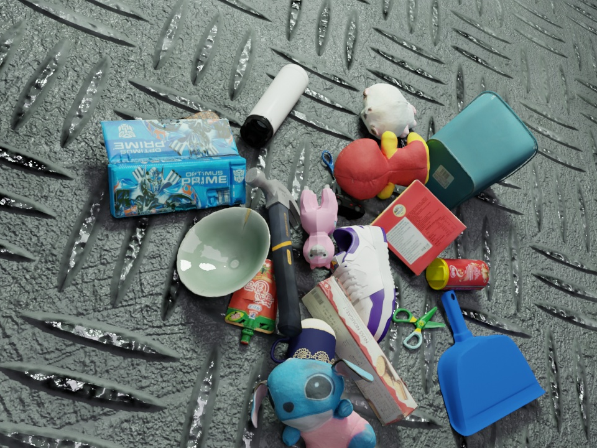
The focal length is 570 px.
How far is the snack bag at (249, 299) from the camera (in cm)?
100.1
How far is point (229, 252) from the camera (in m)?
0.957
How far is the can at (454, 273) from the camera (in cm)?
121.5
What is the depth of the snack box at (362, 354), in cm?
102.2
